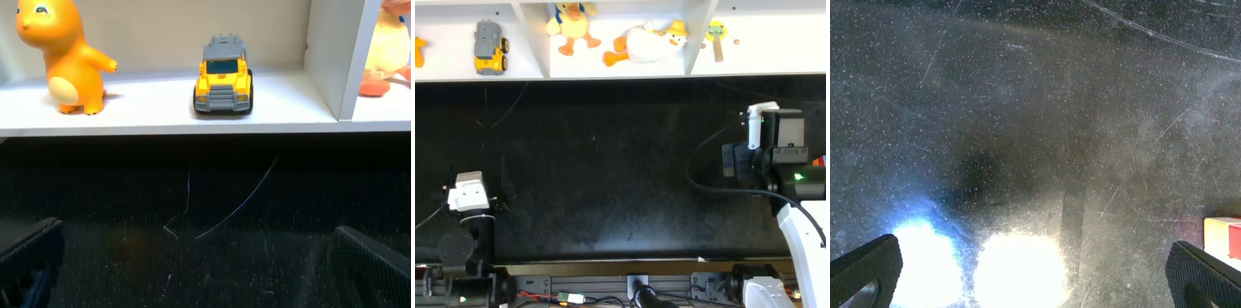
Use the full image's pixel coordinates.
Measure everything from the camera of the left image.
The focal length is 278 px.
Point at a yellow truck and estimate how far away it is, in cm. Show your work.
Location: (224, 76)
Endpoints: (222, 36), (222, 112)
Apparent size = 112 - 36 = 76 px
Physical size ≈ 8.1 cm
Depth = focal length × physical size / apparent size = 278 × 8.1 / 76 = 29.6 cm
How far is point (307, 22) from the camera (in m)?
0.398
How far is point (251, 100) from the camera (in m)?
0.295
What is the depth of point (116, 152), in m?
0.441
